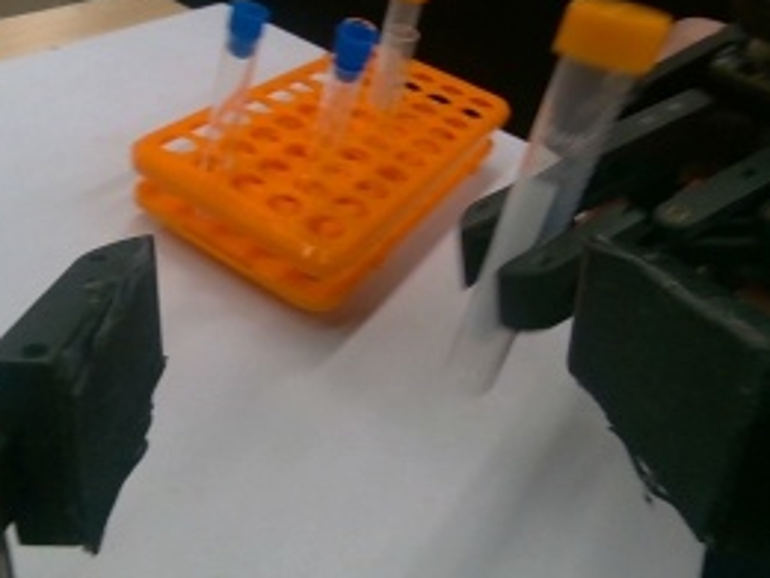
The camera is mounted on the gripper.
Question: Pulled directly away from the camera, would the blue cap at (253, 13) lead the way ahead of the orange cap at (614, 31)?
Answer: Yes

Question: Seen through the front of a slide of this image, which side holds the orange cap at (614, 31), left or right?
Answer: Right

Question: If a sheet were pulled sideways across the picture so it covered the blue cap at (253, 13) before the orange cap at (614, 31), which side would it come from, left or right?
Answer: Left

